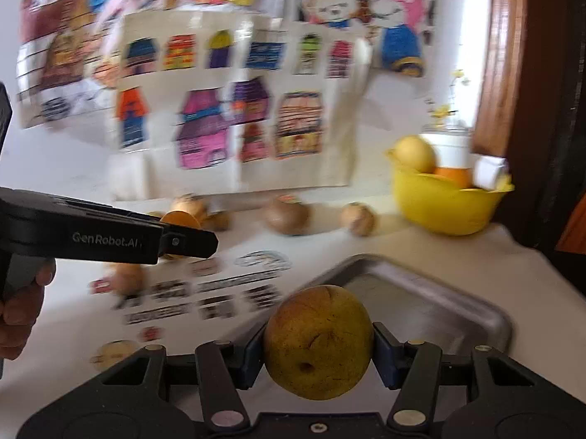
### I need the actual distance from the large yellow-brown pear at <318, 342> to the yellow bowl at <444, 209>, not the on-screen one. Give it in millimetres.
359 mm

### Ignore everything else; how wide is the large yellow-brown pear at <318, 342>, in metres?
0.041 m

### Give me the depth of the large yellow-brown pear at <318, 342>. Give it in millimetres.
105 mm

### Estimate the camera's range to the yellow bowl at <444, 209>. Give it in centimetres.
40.3 cm

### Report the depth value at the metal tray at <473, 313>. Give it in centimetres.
29.4 cm

